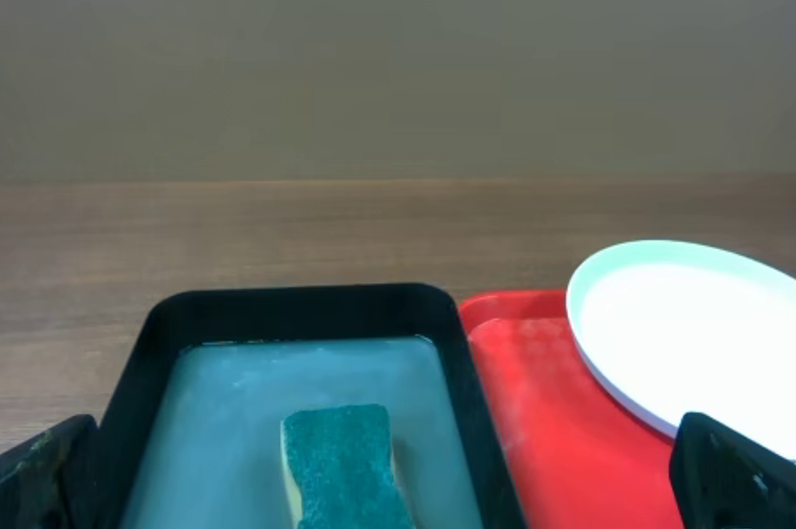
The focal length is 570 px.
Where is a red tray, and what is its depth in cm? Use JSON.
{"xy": [586, 453], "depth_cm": 29.9}
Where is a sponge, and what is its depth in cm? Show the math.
Location: (349, 512)
Edges: (288, 493), (394, 479)
Size in pixels = √((394 − 288)² + (493 − 479)²) = 107 px
Real size ≈ 4.7 cm
Distance = focal length × real size / size in pixels = 570 × 4.7 / 107 = 25.0 cm
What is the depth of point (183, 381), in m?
0.337
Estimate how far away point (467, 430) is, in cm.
29.7
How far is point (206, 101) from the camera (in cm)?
57.3
